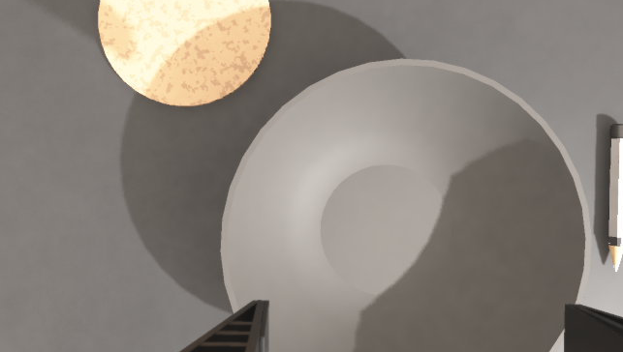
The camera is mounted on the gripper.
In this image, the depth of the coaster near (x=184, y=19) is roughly 30 cm.
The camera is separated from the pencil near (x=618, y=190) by 31 cm.
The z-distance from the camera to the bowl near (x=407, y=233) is 31 cm.
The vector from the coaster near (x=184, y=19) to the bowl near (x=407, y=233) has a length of 18 cm.
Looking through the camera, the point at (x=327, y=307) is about 30 cm away.
